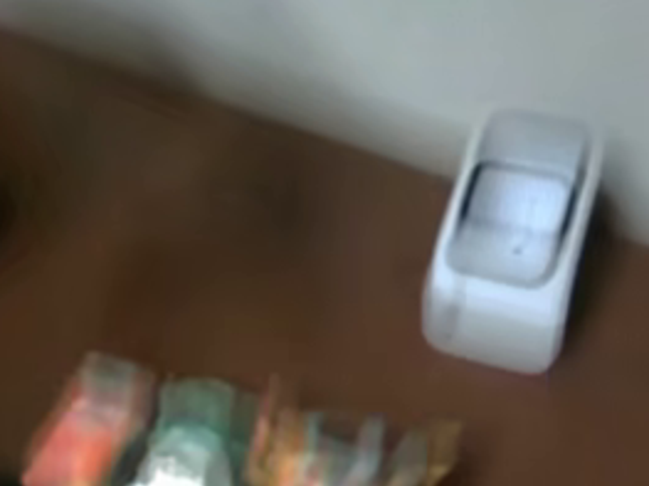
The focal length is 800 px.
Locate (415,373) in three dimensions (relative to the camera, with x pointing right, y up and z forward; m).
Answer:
(0.061, -0.086, 0.525)

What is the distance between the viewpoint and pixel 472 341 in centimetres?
51.6

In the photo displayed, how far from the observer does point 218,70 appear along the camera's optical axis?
0.766 meters

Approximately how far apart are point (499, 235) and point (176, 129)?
0.363 metres

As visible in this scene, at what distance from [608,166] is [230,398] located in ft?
0.997

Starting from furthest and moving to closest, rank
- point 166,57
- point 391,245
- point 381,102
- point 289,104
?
point 166,57, point 289,104, point 381,102, point 391,245

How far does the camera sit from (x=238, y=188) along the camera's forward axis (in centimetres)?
67.8

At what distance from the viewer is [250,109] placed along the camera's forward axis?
2.441ft

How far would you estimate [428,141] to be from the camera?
2.133 ft

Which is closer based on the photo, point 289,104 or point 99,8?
point 289,104

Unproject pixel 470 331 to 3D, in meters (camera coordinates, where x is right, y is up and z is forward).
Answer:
(0.095, -0.057, 0.512)

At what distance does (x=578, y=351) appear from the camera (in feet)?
1.675

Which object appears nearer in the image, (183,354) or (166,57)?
(183,354)

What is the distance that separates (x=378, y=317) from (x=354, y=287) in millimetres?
33

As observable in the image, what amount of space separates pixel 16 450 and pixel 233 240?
20.8 centimetres

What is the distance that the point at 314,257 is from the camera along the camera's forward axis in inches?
24.04

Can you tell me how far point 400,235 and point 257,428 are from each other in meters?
0.184

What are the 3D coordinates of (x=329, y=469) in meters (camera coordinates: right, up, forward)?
(0.004, -0.117, 0.417)

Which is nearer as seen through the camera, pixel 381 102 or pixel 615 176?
pixel 615 176

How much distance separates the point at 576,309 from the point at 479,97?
0.553ft

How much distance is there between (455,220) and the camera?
51.2cm

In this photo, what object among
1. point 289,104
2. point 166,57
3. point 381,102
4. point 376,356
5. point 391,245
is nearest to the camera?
point 376,356

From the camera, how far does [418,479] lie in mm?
412
